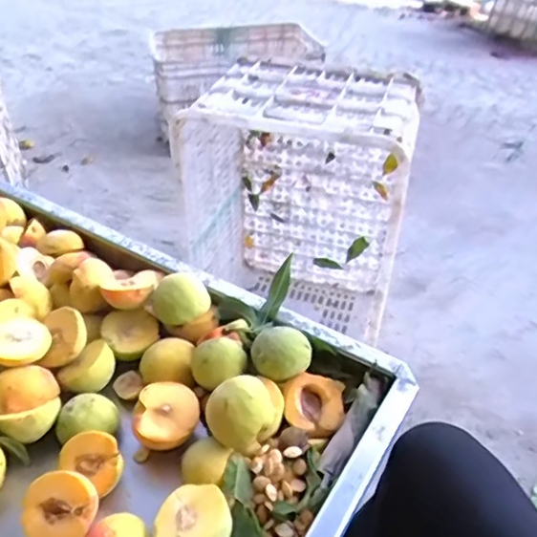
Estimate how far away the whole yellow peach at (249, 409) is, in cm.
50.9
